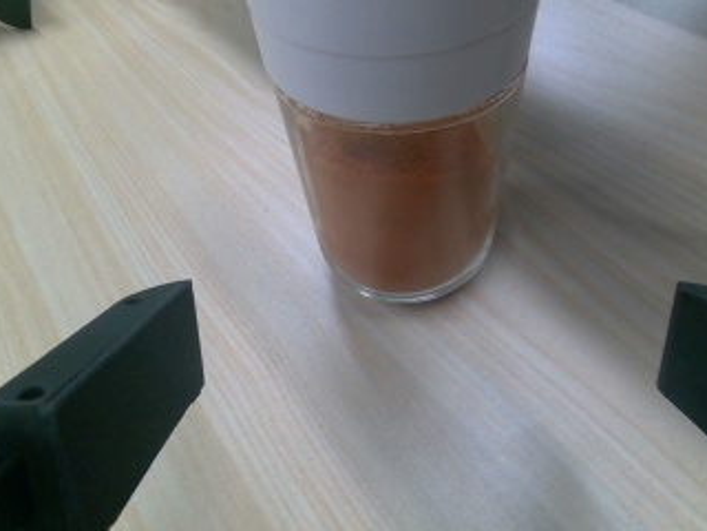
The point at (646, 324) has a depth from the camera of 6.3 inches.
Of the pair the point at (222, 184) and the point at (460, 405), the one farther out is the point at (222, 184).
By my estimate, the point at (597, 215) is 7.5 inches from the camera.
The point at (427, 122) sits 4.4 inches from the camera.
Of the point at (621, 279) and the point at (199, 96), the camera is closer to the point at (621, 279).
